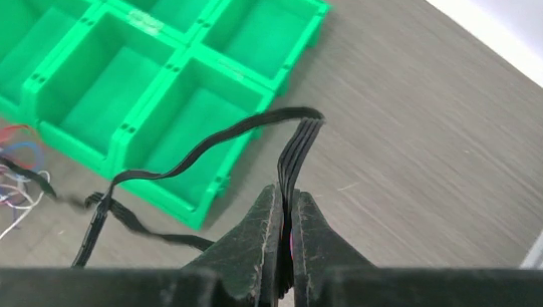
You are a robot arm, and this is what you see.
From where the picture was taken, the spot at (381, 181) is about 0.574 meters away.
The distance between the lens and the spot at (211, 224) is 0.547 meters.
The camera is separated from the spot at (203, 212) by 0.493 meters.
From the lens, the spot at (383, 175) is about 0.576 meters away.
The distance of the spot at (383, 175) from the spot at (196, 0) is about 0.367 meters.
